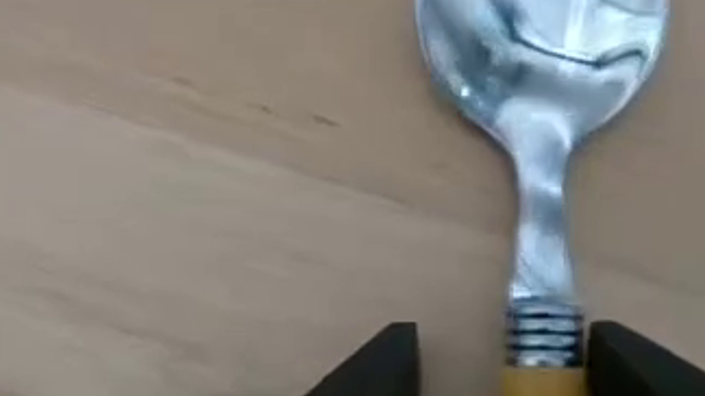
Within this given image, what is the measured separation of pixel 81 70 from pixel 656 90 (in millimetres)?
97

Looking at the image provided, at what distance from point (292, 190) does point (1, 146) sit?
1.90 inches

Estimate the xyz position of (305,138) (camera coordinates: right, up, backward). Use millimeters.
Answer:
(-7, 10, -119)

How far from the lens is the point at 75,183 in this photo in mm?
119

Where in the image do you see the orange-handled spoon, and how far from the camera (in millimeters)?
(540, 162), 107 millimeters

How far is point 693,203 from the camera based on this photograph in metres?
0.111

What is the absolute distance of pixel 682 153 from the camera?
113mm

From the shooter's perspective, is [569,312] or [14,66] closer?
[569,312]

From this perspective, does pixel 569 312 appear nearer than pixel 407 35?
Yes

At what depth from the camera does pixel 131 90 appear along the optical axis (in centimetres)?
12.3

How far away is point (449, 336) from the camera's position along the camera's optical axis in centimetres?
10.8

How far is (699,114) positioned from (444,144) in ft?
0.144

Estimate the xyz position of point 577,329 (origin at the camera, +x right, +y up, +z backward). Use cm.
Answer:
(3.3, -1.9, -10.1)

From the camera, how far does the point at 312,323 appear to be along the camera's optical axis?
11.1 cm

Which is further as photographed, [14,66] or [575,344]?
[14,66]

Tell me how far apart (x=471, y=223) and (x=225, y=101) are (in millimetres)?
46

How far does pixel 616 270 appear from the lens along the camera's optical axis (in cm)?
10.9

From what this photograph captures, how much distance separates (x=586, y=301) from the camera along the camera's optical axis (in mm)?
108
